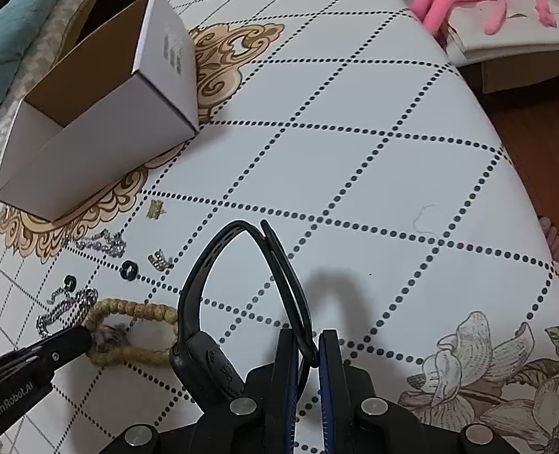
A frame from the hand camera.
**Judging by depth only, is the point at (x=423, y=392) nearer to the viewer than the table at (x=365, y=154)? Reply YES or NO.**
YES

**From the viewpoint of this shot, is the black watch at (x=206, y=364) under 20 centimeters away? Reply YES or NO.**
YES

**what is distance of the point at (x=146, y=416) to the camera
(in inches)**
6.8 inches

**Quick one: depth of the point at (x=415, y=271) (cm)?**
14.9 centimeters

